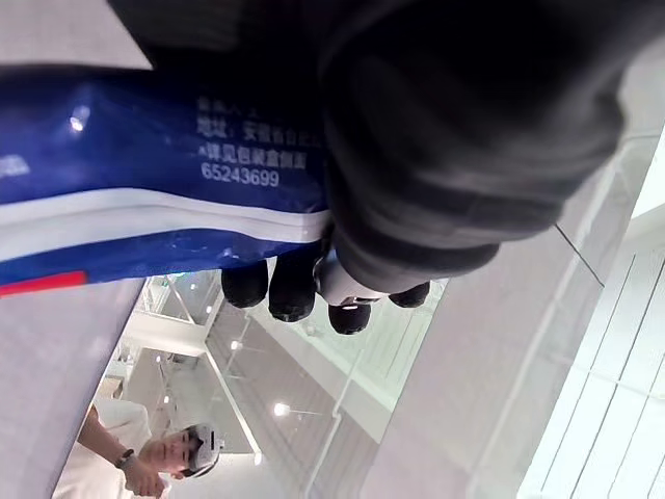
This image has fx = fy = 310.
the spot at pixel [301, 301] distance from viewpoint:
124 millimetres
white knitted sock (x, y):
white knitted sock not visible
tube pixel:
[126, 199]
